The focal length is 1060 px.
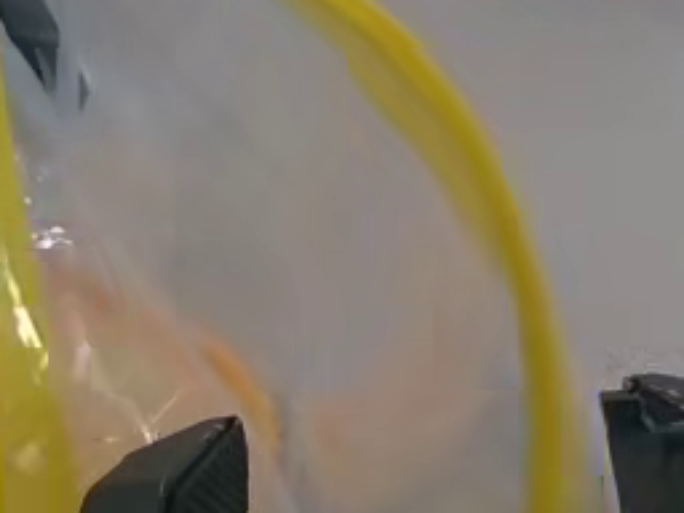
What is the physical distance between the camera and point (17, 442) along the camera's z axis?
0.125 metres

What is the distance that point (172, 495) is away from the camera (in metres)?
0.079

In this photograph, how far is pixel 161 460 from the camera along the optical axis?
0.086 metres

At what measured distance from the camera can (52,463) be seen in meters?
0.124
